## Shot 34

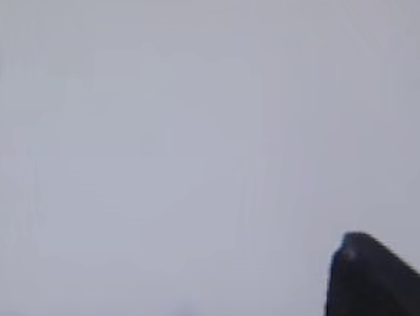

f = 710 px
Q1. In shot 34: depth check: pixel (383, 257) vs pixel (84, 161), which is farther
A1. pixel (84, 161)

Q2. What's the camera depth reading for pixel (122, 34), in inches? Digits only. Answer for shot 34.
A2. 16.2

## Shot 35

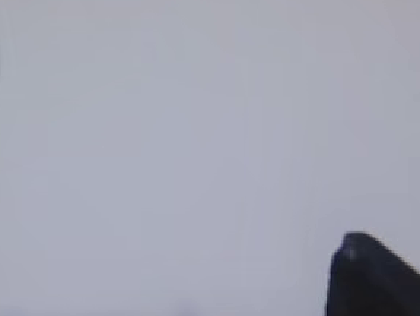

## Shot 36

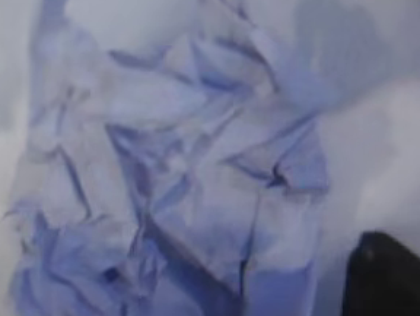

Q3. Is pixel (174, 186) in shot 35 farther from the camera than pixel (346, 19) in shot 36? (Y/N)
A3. Y

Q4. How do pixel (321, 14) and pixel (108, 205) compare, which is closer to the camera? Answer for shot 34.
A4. pixel (108, 205)

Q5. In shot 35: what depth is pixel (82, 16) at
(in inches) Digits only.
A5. 16.5

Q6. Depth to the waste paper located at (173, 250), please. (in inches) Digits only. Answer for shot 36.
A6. 5.2

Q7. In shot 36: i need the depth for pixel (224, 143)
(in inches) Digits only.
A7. 4.6

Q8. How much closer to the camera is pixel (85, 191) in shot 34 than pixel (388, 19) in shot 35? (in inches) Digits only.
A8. 2.4

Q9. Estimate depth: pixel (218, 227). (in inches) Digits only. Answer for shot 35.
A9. 13.9

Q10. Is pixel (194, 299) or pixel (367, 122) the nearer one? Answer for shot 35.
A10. pixel (194, 299)

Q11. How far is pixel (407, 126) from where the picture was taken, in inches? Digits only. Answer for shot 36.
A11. 6.7

